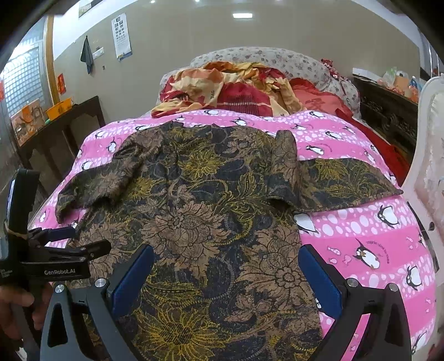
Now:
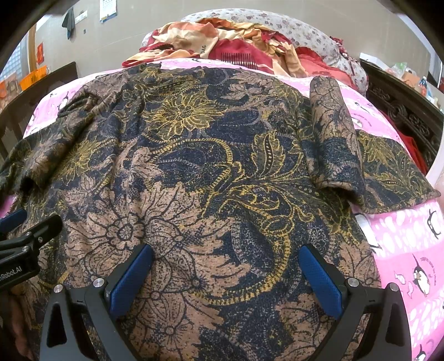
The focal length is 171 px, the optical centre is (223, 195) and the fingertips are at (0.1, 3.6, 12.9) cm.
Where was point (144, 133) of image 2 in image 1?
[182, 176]
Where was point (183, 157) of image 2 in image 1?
[203, 189]
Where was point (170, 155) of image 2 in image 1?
[197, 188]
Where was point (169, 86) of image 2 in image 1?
[192, 145]
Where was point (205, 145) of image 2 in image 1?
[214, 183]
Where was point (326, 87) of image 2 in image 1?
[281, 139]
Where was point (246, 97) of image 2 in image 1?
[237, 151]
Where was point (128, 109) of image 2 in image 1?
[168, 159]
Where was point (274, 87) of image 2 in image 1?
[256, 139]
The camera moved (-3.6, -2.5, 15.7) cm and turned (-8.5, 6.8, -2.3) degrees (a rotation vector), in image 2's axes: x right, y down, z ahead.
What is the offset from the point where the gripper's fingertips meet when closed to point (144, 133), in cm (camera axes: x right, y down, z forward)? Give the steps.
In image 1: (182, 176)
Lens distortion: too large to triangulate
Depth by eye: about 16.0 cm
Right of the camera: about -8.4 cm
Down from the camera: about -6.6 cm
From the fingertips = (right, down, depth) - fingertips = (-8.4, -6.6, 16.0) - (0.1, 3.6, 12.9) = (-8.5, -10.2, 3.1) cm
Between the fingers? no
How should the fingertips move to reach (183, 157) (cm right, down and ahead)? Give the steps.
In image 1: (203, 189)
Lens distortion: small
Corrected for the turn = (203, 189) rotated by (8.5, -6.8, 2.3) degrees = (182, 162)
Disparity in y = 162 - 157 = 5 px, too small to triangulate
Depth by eye: about 14.5 cm
Right of the camera: about -3.6 cm
Down from the camera: about -3.3 cm
From the fingertips = (right, down, depth) - fingertips = (-3.6, -3.3, 14.5) - (0.1, 3.6, 12.9) = (-3.7, -6.9, 1.6) cm
Between the fingers? no
